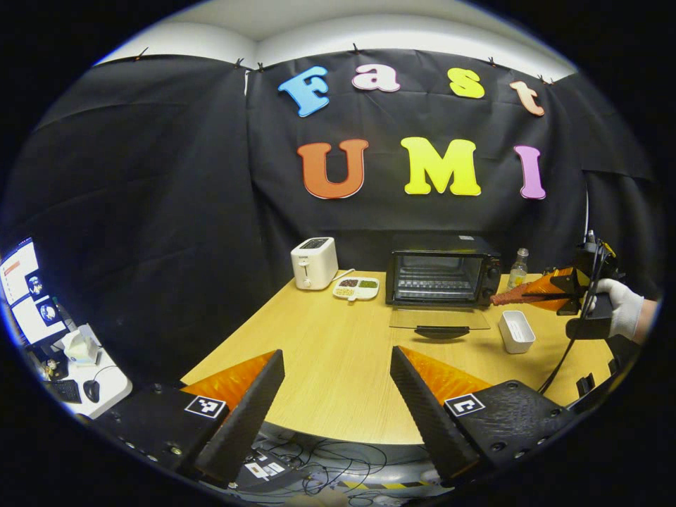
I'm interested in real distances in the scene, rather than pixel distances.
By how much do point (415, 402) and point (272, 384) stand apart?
83mm

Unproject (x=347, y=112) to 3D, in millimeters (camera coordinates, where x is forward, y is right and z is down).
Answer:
(785, 39, -686)

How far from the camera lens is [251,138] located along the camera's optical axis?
83.1cm

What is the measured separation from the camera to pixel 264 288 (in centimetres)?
104.1

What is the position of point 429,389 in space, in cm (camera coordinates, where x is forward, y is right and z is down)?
(8.3, 4.4, 7.3)

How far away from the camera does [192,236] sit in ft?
2.264

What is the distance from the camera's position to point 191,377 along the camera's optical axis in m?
0.339

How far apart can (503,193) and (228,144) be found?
116.3 centimetres

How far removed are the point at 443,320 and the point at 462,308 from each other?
0.094 metres

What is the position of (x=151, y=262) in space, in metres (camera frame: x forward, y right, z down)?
(0.549, -0.613, 0.027)

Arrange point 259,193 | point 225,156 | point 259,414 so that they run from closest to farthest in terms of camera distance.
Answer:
point 259,414 → point 225,156 → point 259,193

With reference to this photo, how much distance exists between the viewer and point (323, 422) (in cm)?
27.3

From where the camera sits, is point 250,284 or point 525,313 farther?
point 250,284

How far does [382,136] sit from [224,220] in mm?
745

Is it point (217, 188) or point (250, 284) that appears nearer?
point (217, 188)

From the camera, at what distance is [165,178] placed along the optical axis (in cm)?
55.3

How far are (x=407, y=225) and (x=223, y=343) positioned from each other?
2.616ft

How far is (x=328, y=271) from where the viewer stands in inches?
31.65

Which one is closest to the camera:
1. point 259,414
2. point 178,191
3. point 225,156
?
point 259,414

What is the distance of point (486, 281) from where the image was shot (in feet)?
1.672

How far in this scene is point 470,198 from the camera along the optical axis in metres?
0.775

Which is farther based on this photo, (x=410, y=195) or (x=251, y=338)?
(x=410, y=195)

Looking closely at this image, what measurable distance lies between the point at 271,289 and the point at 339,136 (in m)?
0.869
